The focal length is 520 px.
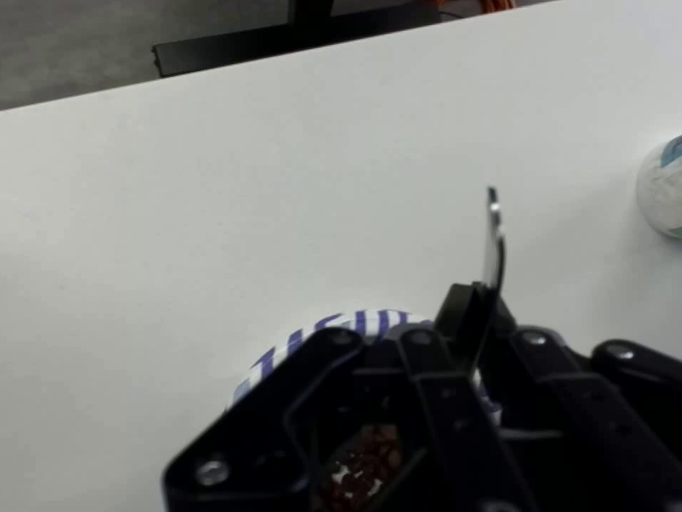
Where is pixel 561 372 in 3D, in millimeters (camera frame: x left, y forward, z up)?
(-47, 108, -25)

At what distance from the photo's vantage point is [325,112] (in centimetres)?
27.7

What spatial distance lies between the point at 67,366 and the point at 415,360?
21.3 centimetres

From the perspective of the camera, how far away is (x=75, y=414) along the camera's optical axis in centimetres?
26.4

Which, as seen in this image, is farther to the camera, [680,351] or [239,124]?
[680,351]

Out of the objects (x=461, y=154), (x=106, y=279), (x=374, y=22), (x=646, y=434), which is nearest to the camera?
(x=646, y=434)

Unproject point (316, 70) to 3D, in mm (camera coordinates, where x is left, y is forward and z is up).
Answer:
(13, 276, 98)

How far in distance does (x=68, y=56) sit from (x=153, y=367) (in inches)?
42.09

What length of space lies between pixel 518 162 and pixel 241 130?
0.154 meters

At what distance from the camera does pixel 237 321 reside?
0.897 ft

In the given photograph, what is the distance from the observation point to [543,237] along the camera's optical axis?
0.967 ft

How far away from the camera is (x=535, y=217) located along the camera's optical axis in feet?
0.964

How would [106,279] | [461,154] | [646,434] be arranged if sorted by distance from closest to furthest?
[646,434]
[106,279]
[461,154]

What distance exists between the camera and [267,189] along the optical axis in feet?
0.898

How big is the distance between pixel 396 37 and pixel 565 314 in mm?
183

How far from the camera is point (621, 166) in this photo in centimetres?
30.0

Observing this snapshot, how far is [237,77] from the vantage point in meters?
0.271

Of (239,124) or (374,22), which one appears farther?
(374,22)

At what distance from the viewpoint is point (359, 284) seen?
0.923 ft

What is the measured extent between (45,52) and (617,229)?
118.1cm

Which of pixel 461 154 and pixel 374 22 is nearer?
pixel 461 154

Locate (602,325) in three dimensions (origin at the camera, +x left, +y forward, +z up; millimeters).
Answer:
(-155, 300, -41)

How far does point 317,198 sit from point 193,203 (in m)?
0.063
